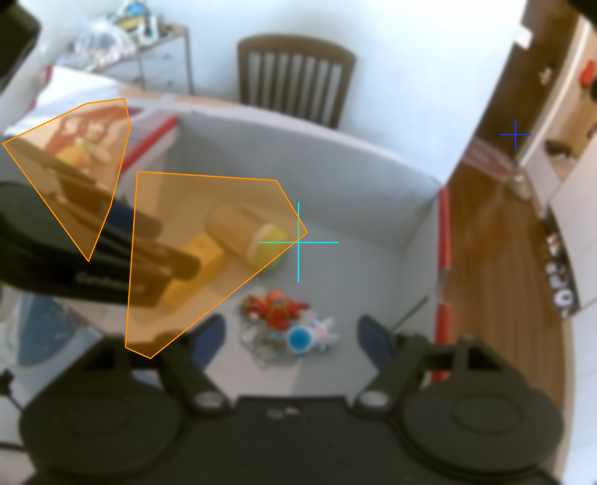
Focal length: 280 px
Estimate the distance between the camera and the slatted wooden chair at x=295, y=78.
0.953m

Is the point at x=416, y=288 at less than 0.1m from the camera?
Nope

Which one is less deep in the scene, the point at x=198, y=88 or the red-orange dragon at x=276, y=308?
The red-orange dragon at x=276, y=308

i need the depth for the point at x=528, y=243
1.447m

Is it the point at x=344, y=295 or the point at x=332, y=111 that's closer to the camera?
The point at x=344, y=295

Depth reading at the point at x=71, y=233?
0.074m

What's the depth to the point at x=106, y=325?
0.220m

